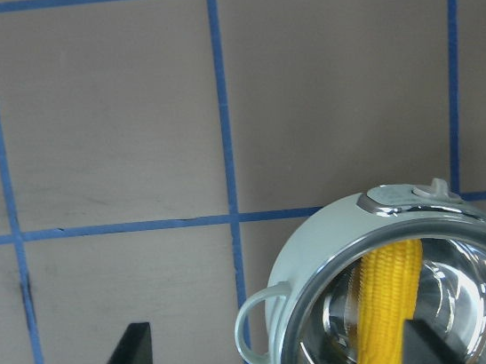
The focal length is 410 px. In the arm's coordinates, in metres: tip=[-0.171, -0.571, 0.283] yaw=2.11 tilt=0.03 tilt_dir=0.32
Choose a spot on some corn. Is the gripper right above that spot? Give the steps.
Corn: at (390, 270)
Going straight down, the gripper lands at: (255, 200)
Gap right in the picture: about 0.115 m
Gap up in the picture: about -0.047 m
Picture right, in the arm's axes = (cos(yaw), sin(yaw)) = (cos(2.11), sin(2.11)) = (-0.513, 0.858)
Picture up, in the arm's axes = (-sin(yaw), cos(yaw)) = (-0.858, -0.513)
Move = gap right * picture right + gap up * picture up = 0.115 * (-0.513, 0.858) + (-0.047) * (-0.858, -0.513) = (-0.019, 0.123) m
Goal = tip + move = (-0.171, -0.571) + (-0.019, 0.123) = (-0.190, -0.448) m
Distance to move = sqrt((-0.019)^2 + 0.123^2) = 0.124 m
Lined up (within 0.02 m)? 0.124 >= 0.02, so no
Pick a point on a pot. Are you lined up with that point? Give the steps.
Pot: at (471, 285)
Going straight down, the gripper lands at: (255, 200)
Gap right in the picture: about 0.205 m
Gap up in the picture: about -0.074 m
Picture right, in the arm's axes = (cos(yaw), sin(yaw)) = (cos(2.11), sin(2.11)) = (-0.513, 0.858)
Picture up, in the arm's axes = (-sin(yaw), cos(yaw)) = (-0.858, -0.513)
Move = gap right * picture right + gap up * picture up = 0.205 * (-0.513, 0.858) + (-0.074) * (-0.858, -0.513) = (-0.042, 0.214) m
Goal = tip + move = (-0.171, -0.571) + (-0.042, 0.214) = (-0.213, -0.357) m
Distance to move = sqrt((-0.042)^2 + 0.214^2) = 0.218 m
Lined up (within 0.02 m)? 0.218 >= 0.02, so no
